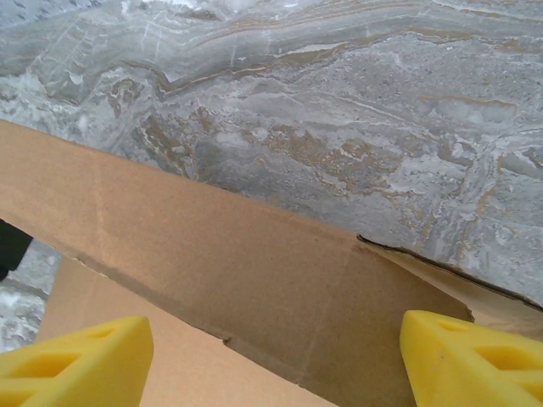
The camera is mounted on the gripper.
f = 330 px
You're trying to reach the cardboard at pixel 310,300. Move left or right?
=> Right
